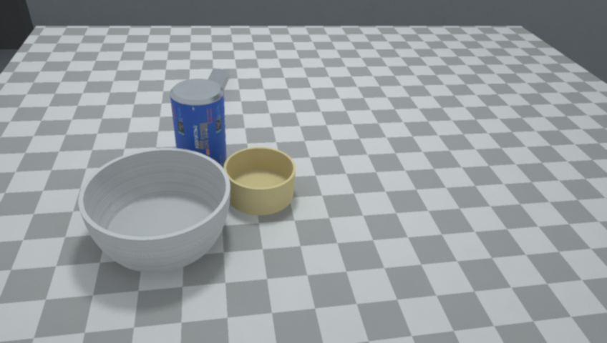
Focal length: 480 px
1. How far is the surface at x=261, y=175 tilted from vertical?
90 degrees
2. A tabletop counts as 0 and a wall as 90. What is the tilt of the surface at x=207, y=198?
67 degrees
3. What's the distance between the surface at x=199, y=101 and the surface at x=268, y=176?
141 mm
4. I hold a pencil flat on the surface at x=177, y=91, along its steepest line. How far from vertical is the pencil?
89 degrees
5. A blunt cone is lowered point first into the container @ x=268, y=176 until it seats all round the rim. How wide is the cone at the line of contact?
85 mm
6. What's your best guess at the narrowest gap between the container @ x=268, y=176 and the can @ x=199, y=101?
18 mm
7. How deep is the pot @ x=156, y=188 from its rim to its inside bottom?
59 mm
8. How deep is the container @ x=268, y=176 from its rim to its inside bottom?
34 mm
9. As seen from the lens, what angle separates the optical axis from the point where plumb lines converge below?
53 degrees
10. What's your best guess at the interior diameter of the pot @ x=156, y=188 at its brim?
150 mm
